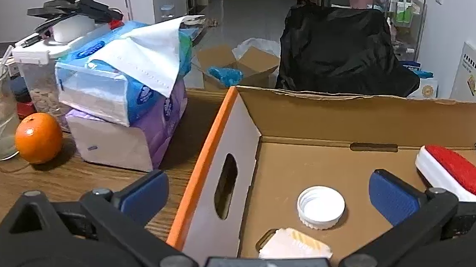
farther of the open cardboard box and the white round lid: The open cardboard box
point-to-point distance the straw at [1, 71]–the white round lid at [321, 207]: 15.7 inches
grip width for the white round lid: 1.7 inches
